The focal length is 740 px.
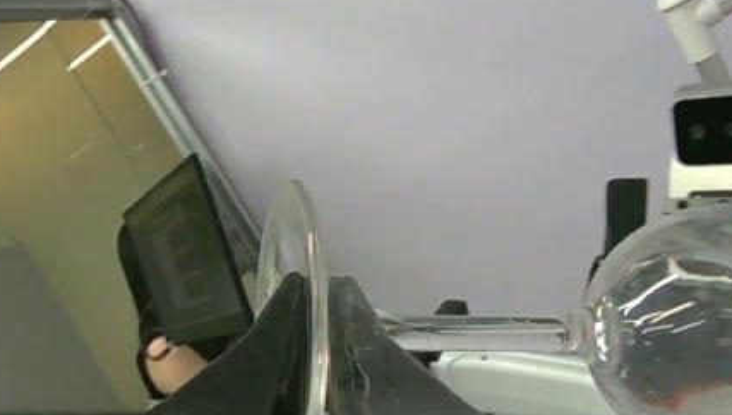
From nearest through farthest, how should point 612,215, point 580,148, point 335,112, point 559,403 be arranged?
point 612,215, point 559,403, point 580,148, point 335,112

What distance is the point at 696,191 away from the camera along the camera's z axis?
0.427 m

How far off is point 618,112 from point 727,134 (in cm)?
42.5

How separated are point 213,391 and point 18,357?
271.5 centimetres

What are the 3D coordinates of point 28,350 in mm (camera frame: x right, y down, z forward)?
(-1187, 501, 2537)

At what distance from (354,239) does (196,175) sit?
8.83 inches

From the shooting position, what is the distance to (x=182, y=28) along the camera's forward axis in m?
0.928

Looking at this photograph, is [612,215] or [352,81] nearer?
[612,215]

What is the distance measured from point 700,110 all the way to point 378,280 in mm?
567

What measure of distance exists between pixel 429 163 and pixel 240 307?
0.918 feet

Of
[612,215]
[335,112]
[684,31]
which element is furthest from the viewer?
[335,112]

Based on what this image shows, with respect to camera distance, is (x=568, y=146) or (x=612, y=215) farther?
(x=568, y=146)

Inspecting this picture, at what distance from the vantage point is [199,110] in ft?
3.104

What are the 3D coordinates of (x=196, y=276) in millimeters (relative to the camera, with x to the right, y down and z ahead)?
(-207, 84, 891)

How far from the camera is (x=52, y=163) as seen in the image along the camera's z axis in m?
2.812

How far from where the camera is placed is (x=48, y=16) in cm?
82.1

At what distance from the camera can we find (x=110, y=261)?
283.5 centimetres

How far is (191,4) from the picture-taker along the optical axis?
91.8 cm

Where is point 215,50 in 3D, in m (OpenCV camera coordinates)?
(-0.192, -0.198, 0.924)

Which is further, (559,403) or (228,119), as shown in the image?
(228,119)

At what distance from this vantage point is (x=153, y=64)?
0.923m

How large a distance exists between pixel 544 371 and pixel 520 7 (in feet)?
1.465

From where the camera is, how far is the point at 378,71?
2.891 ft
